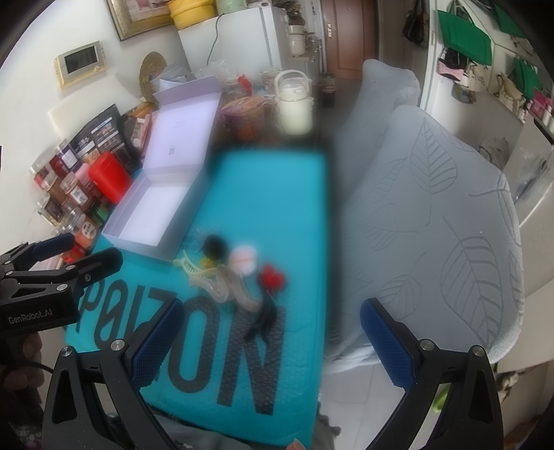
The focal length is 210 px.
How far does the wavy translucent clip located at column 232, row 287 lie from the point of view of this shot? Approximately 31.9 cm.
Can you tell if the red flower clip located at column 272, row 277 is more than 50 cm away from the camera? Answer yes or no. No.
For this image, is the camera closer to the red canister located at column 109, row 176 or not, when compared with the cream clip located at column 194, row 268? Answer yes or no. No.
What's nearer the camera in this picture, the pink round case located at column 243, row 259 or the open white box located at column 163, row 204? The pink round case.
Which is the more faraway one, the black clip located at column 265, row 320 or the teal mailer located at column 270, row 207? The teal mailer.
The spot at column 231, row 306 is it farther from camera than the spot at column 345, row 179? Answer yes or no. No.
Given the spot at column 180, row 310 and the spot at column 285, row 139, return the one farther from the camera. The spot at column 285, row 139.
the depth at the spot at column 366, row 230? Approximately 41.9 cm.
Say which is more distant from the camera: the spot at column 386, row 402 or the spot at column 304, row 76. The spot at column 386, row 402.
